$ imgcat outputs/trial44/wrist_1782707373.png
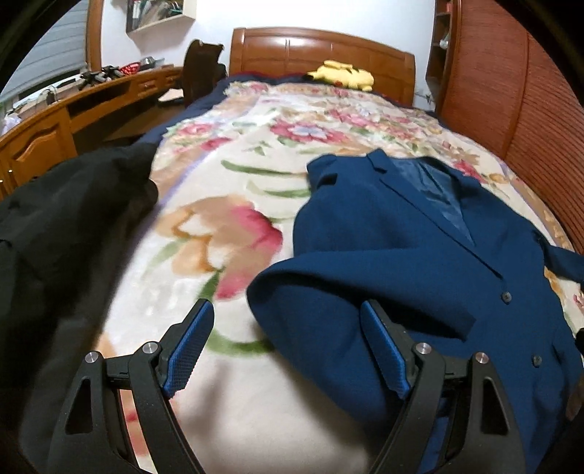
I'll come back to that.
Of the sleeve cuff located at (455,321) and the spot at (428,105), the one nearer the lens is the sleeve cuff located at (455,321).
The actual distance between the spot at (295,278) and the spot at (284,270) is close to 7 millimeters.
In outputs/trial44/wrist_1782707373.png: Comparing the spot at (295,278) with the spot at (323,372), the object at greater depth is the spot at (295,278).
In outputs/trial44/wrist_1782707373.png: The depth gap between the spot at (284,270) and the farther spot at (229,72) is 1026 millimeters.
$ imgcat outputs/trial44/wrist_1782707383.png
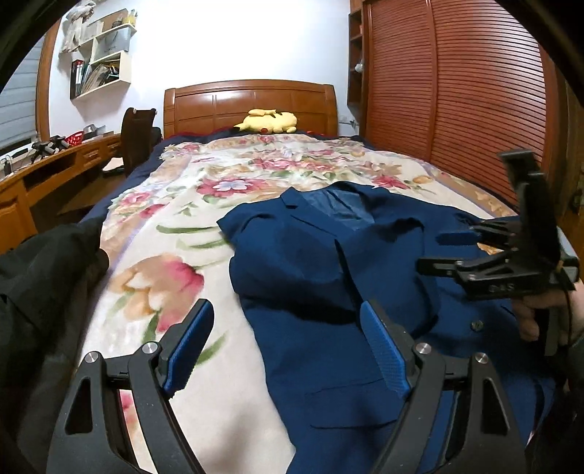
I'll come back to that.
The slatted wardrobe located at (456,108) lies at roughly 649 millimeters from the camera.
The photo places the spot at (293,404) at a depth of 135 millimeters.
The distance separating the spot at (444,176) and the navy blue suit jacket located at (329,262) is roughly 719 millimeters.
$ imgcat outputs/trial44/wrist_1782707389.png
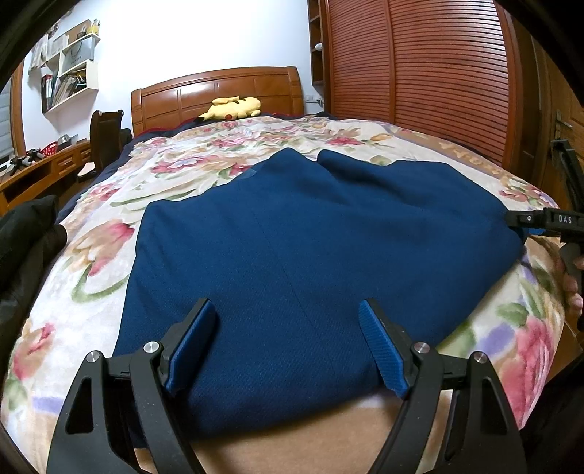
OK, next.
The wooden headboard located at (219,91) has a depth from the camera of 1308 millimeters.
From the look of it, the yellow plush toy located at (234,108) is 1235 millimeters from the camera.
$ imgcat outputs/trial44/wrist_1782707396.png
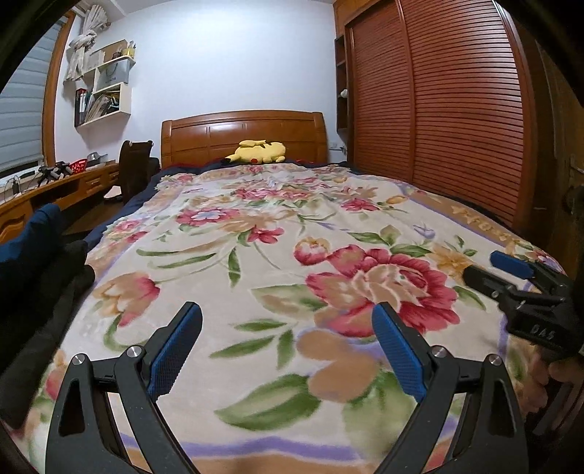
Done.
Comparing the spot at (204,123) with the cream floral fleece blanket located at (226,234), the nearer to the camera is the cream floral fleece blanket located at (226,234).
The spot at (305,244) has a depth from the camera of 464 millimeters.
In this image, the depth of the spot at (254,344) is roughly 229 millimeters.
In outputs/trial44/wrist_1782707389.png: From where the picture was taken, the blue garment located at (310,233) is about 180 millimeters away.
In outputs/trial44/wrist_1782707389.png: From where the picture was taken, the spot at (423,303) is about 118 millimeters away.
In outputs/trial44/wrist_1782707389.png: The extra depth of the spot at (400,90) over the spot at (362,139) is 114 millimeters.
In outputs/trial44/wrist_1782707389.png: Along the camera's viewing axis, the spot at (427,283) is 130 millimeters out.
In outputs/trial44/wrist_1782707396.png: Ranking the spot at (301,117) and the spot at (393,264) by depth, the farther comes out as the spot at (301,117).
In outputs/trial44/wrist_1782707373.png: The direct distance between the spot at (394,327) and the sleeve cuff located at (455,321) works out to 56 millimeters.
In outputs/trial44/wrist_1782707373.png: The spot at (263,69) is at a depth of 1146 millimeters.
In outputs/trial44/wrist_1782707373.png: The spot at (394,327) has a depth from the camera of 84 millimeters.
